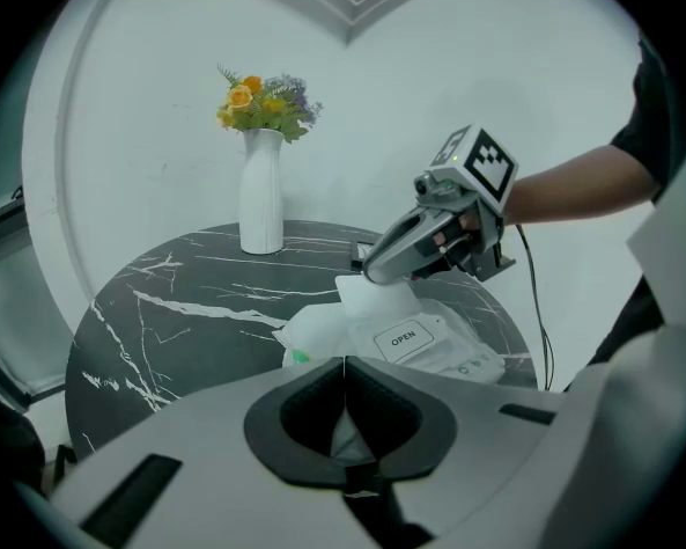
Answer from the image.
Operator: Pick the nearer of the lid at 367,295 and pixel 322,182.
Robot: the lid at 367,295
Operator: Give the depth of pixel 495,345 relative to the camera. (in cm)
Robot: ~18.6 cm
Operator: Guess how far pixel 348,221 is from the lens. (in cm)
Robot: ~75.5 cm
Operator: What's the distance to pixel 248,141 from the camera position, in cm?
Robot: ~24.8 cm
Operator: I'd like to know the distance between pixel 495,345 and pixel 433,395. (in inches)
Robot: ~8.7 in
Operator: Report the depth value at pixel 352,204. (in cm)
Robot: ~71.8 cm
